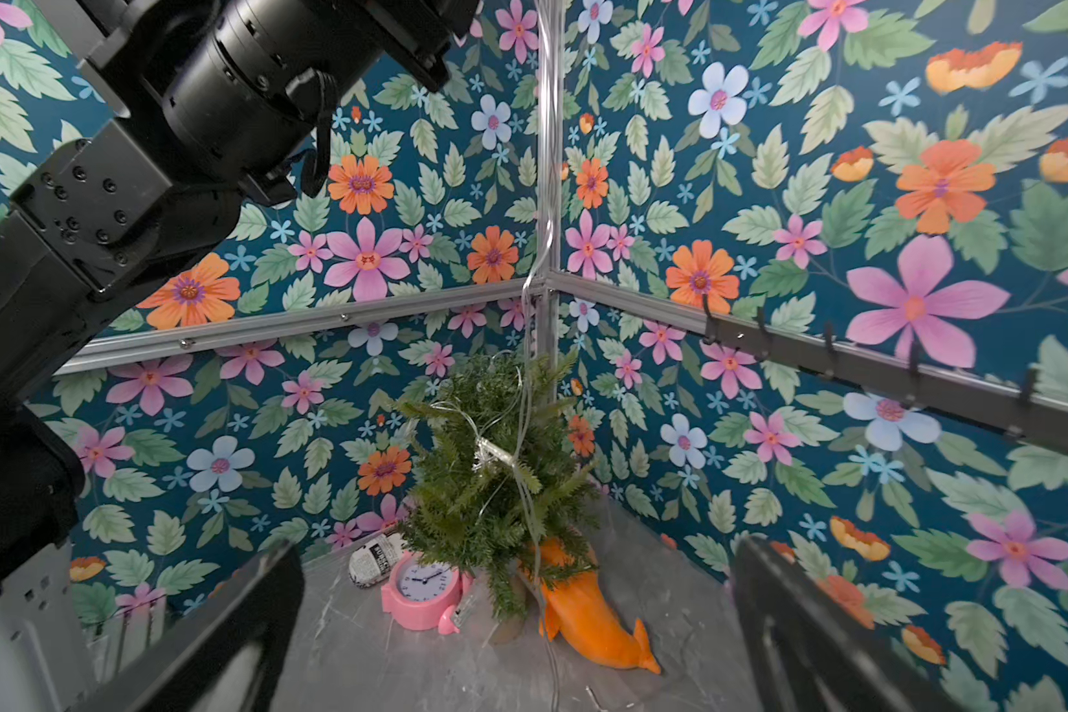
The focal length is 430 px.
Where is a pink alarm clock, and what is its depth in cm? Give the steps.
Position in the image: (423, 589)
Edges: (385, 582), (456, 606)
Size in pixels = sqrt((456 - 385)^2 + (606 - 582)^2) = 75 px
Real size: about 11.1 cm
Distance from the camera = focal length * real size / size in pixels = 430 * 11.1 / 75 = 63.6 cm
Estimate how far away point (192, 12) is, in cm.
20.2
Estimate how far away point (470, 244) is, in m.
0.845
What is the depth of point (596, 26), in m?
0.745
